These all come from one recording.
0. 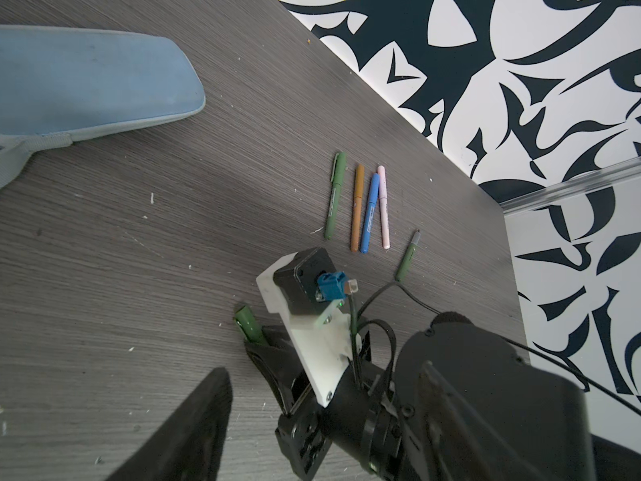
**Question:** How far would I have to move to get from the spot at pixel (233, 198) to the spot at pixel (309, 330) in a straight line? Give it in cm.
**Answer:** around 17.7 centimetres

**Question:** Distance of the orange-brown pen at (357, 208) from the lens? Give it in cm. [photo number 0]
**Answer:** around 40.8 centimetres

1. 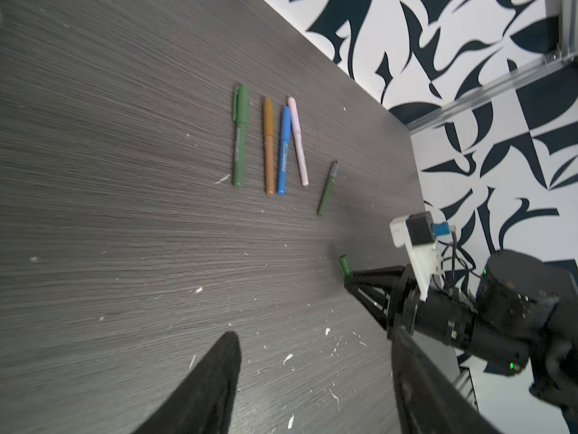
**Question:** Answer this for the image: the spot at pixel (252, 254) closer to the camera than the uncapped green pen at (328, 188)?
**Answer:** yes

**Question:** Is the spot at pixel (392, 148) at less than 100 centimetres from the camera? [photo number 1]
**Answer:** yes

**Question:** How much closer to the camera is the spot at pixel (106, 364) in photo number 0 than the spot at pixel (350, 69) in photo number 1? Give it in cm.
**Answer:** 41.0 centimetres

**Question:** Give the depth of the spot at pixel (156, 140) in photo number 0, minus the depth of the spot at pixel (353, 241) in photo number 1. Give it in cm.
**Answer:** -18.8 centimetres

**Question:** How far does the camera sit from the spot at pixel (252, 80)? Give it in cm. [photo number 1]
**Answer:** around 36.3 centimetres

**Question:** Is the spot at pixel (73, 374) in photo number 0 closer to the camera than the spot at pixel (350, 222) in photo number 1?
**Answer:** yes

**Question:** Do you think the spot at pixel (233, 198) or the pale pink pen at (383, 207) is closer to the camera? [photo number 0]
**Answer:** the spot at pixel (233, 198)

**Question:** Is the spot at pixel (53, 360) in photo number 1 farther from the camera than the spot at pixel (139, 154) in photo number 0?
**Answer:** no

